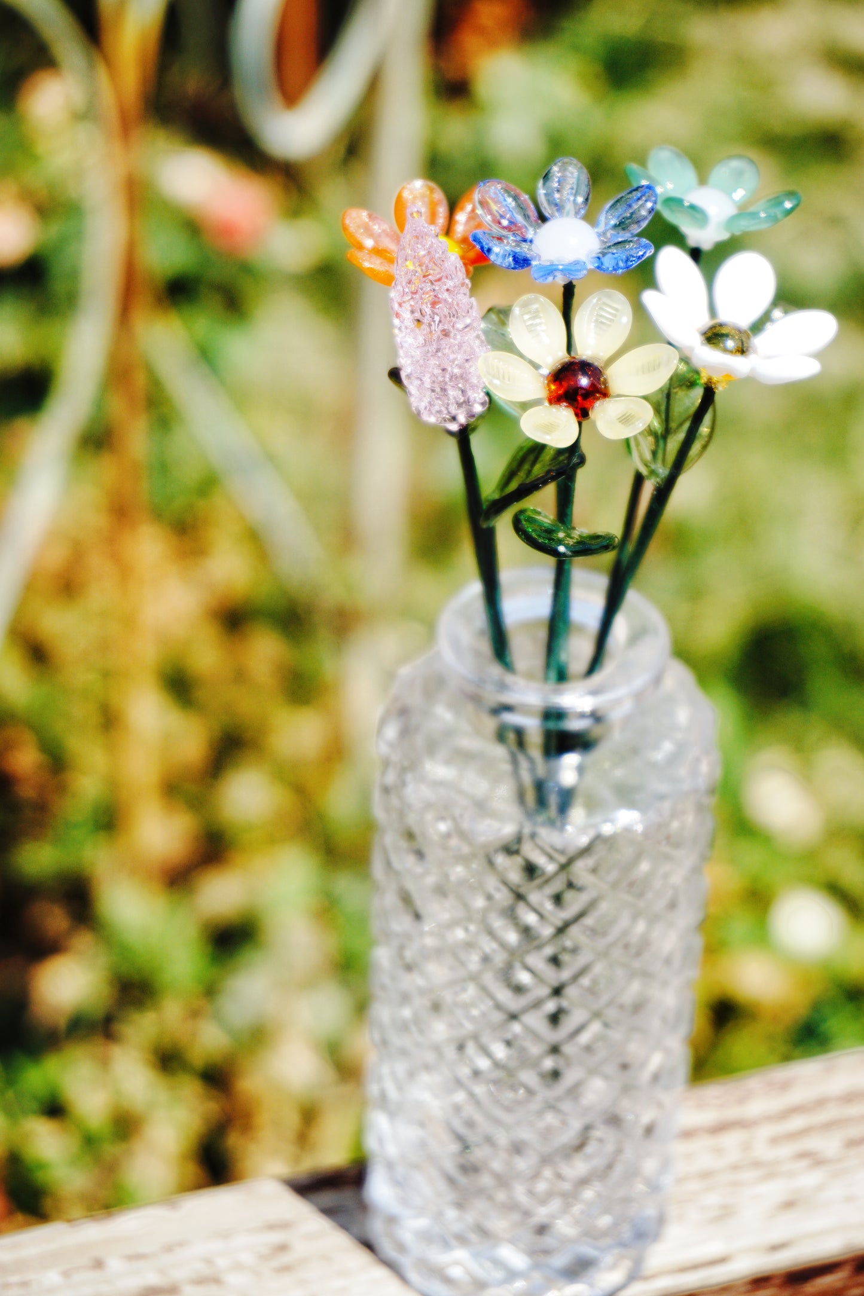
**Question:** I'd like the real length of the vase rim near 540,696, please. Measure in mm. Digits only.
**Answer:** 36

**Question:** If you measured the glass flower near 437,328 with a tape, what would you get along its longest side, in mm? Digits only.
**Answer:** 30

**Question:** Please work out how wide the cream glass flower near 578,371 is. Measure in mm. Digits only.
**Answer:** 25

